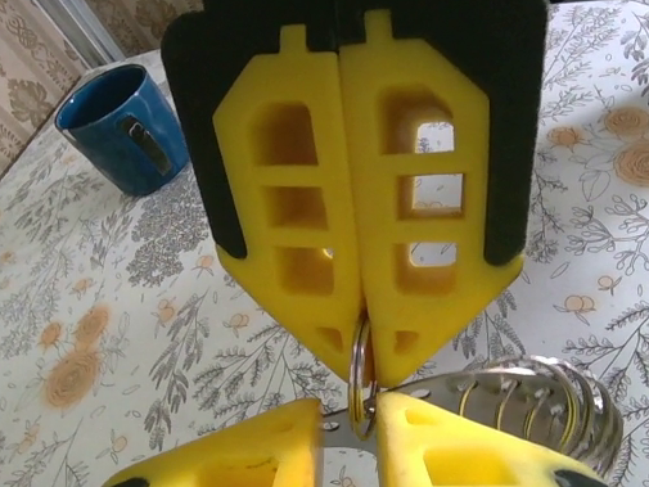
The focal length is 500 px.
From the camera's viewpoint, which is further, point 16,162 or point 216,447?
point 16,162

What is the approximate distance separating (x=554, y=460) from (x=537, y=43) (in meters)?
0.05

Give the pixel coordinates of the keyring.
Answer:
(359,382)

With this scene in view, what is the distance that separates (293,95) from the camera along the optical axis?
0.07 m

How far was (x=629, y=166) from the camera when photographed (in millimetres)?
293

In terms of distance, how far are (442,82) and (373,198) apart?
2.0cm

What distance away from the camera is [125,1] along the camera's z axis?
712 mm

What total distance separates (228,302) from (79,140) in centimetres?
19.8

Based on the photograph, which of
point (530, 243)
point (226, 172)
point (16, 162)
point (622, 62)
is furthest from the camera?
point (16, 162)

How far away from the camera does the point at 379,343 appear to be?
3.49 inches

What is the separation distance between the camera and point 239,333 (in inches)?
12.69

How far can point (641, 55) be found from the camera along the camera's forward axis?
34.6 centimetres

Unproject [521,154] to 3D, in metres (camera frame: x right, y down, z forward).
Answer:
(0.027, -0.012, 0.068)

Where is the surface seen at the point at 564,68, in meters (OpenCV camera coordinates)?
(0.181, -0.132, 0.367)

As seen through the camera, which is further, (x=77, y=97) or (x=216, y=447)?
(x=77, y=97)

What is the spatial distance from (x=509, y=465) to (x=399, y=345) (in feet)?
0.10

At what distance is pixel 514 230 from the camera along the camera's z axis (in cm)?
7.3

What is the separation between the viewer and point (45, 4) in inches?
27.41
